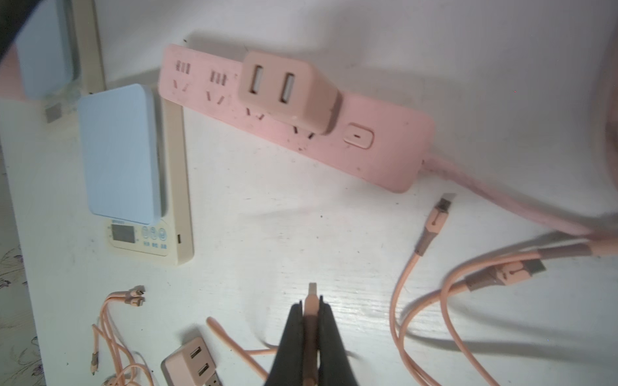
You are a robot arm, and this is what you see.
Depth ordering question: pixel column 383, row 144 in front of pixel column 260, row 350 relative to the camera? (yes/no) -> Yes.
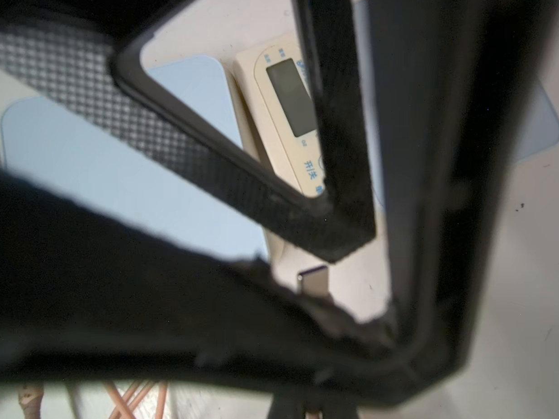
Depth ordering question: pixel column 192, row 399 in front of pixel column 248, row 179 relative to the camera? (yes/no) -> No.
